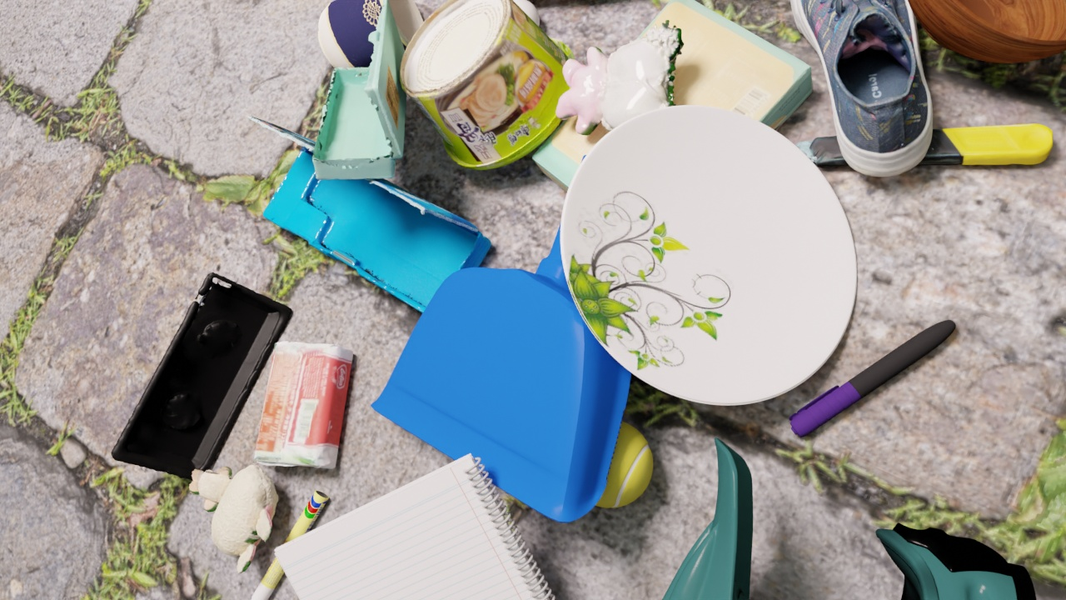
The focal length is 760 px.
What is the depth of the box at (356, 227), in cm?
70.1
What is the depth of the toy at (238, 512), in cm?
69.0
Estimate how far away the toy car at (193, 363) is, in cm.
74.8
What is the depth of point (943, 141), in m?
0.565
